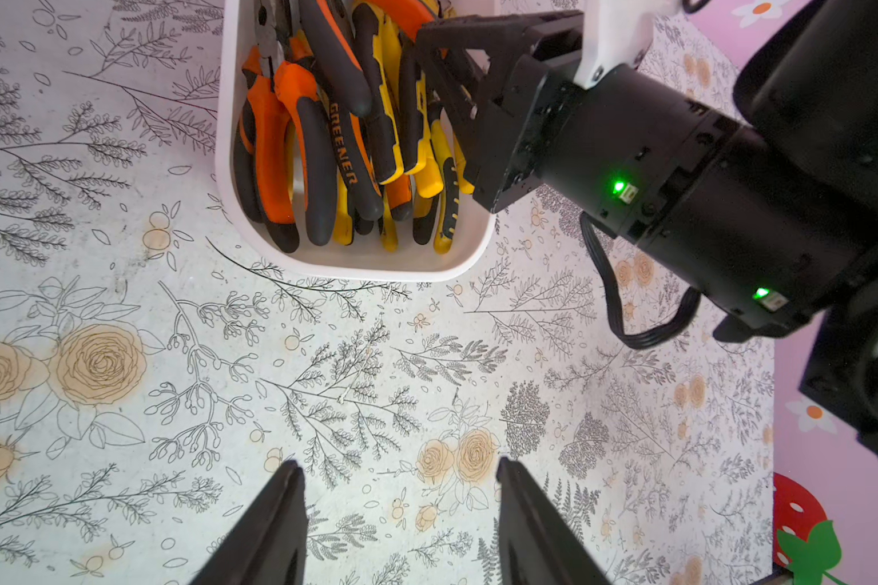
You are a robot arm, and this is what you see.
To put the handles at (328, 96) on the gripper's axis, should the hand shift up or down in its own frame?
up
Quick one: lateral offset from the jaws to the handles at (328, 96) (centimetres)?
left by 4.8cm
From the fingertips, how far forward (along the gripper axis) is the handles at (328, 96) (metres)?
0.166m
